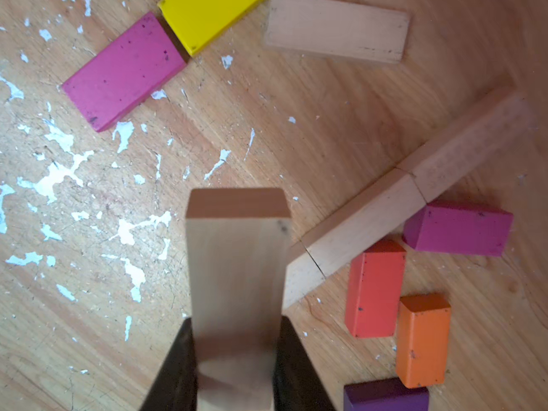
Quick question, how long is the magenta block at [140, 60]? Use centimeters. Just the number.
Answer:
5.9
Okay, and how long is the plain wood block at [322, 27]? Use centimeters. Just the number.
Answer:
7.5
Estimate the distance that separates the purple block at [381, 405] and the plain wood block at [322, 27]. Use centimeters. Just the number.
Answer:
24.8
Is it the purple block at [381, 405] or the plain wood block at [322, 27] that's farther from the camera?
Answer:
purple block
how big is the orange block at [423, 331] lengthwise
Use centimeters. Just the number.
Answer:
6.4
Is it the orange block at [423, 331] or the magenta block at [140, 60] that's farther from the camera?
Answer:
orange block
